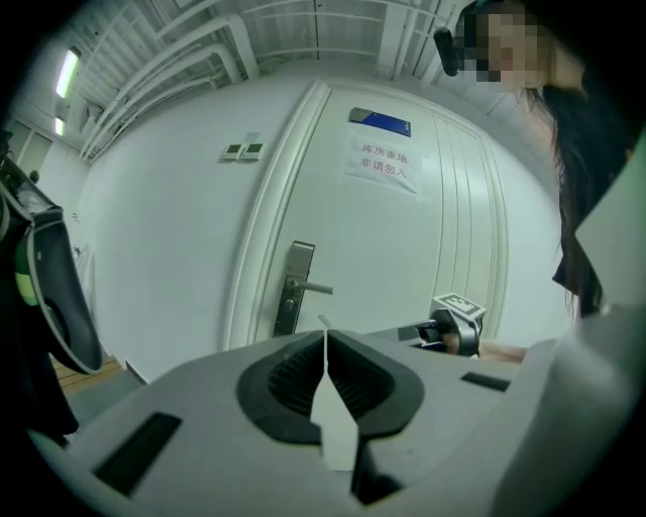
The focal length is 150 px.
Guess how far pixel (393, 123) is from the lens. about 51.8cm
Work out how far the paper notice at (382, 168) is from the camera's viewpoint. about 49.8cm
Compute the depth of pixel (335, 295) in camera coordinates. about 46.7cm
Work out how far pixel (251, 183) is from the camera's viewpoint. about 51.2cm
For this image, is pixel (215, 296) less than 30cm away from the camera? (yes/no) no
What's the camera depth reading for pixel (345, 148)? about 51.2cm
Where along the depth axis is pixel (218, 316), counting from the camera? about 46.4cm
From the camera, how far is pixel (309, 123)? about 52.7cm
